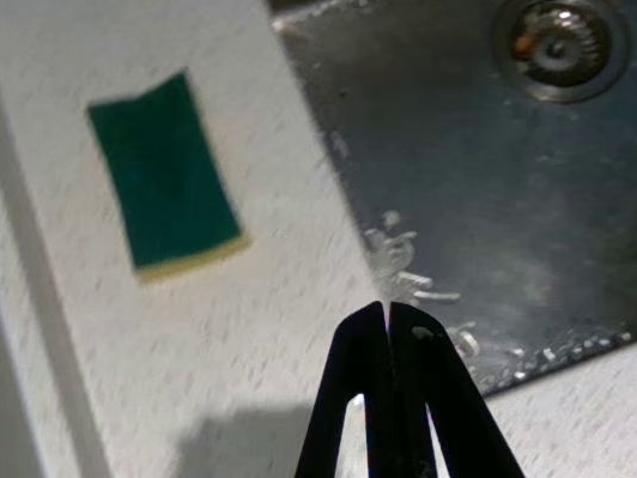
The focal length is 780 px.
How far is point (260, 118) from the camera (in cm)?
41.9
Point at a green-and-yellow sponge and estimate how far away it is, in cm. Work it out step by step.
Location: (165, 175)
Opposite edges: (113, 196), (215, 159)
Size in the image = √((215 − 113)² + (196 − 159)²) = 109 px
Actual size ≈ 5.7 cm
Depth = focal length × actual size ÷ size in the image = 780 × 5.7 ÷ 109 = 40.8 cm
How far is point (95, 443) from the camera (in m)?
0.372
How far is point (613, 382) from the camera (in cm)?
37.8
